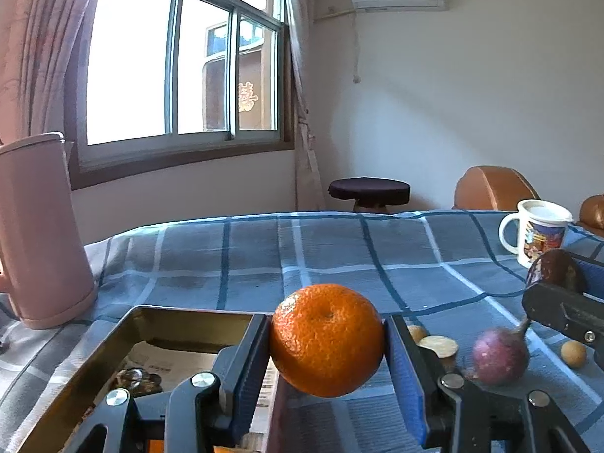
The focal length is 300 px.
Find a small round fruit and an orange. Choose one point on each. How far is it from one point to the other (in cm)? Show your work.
Small round fruit: at (572, 352), depth: about 20.0 cm
Orange: at (326, 334), depth: about 10.4 cm
Gap in the image plane: about 24.3 cm
Depth gap = 20.0 - 10.4 = 9.6 cm
Distance = sqrt(gap in the image plane^2 + depth gap^2) = sqrt(24.3^2 + 9.6^2) = 26.1 cm
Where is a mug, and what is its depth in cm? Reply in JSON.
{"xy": [545, 222], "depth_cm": 36.9}
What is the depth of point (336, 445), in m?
0.165
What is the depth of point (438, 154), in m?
2.364
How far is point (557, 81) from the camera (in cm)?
172.0
